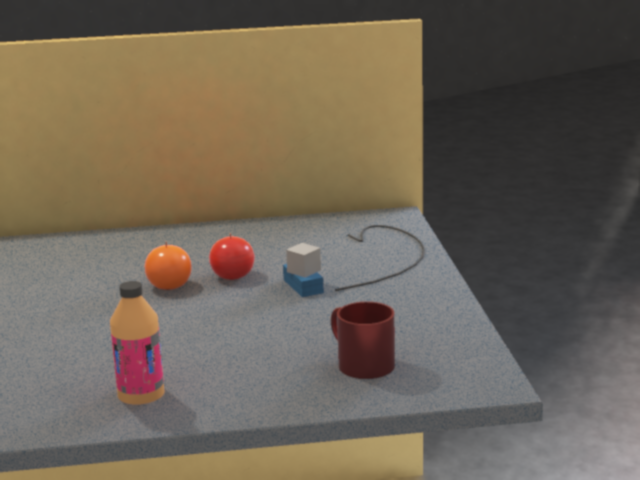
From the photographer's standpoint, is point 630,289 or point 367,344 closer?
point 367,344

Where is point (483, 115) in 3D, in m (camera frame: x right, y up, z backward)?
(0.750, 0.571, -5.371)

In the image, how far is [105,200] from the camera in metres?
2.24

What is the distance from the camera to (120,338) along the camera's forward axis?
1.56 metres

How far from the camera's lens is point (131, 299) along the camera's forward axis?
1.56 meters

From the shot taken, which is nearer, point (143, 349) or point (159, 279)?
point (143, 349)

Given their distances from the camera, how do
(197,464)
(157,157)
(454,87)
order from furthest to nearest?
(454,87), (197,464), (157,157)

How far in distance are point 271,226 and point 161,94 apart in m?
0.32

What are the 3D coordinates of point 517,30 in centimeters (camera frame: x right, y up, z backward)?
(98.7, 104.7, -585.1)

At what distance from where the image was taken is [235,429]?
152.1 centimetres

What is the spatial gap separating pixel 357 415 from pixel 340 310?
17.7cm

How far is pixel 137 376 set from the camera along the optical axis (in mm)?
1578

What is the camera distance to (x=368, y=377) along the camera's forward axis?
5.379 ft

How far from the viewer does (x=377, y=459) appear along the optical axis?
251.6 centimetres

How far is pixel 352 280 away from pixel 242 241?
19.8 centimetres

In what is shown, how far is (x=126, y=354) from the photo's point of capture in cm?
156.8

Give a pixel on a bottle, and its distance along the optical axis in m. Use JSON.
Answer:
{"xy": [136, 347], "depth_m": 1.563}

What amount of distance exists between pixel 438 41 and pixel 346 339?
4.15 meters
